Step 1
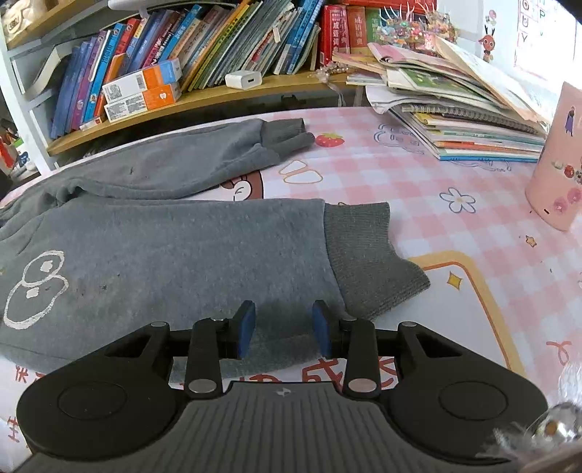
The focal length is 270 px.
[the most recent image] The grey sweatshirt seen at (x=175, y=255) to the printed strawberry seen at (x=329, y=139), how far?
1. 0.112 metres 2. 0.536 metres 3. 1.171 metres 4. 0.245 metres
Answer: 4
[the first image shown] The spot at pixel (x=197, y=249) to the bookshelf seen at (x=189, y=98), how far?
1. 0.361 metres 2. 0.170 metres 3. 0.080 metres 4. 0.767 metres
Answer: 1
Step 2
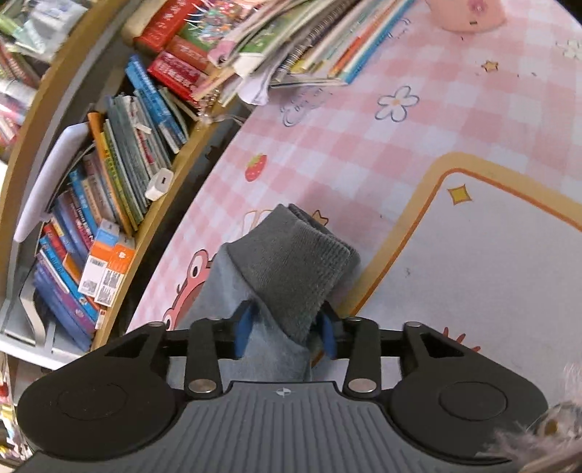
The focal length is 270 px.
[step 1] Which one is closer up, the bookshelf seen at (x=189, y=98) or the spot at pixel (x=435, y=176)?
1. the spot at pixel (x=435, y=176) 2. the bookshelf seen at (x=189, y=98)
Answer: 1
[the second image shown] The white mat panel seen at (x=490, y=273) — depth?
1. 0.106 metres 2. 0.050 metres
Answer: 1
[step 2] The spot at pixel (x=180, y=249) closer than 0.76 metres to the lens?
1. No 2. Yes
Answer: 2
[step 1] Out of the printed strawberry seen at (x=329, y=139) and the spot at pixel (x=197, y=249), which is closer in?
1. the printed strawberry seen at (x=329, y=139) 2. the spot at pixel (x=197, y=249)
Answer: 2
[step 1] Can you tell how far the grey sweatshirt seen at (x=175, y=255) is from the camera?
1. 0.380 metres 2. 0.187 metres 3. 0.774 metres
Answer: 2
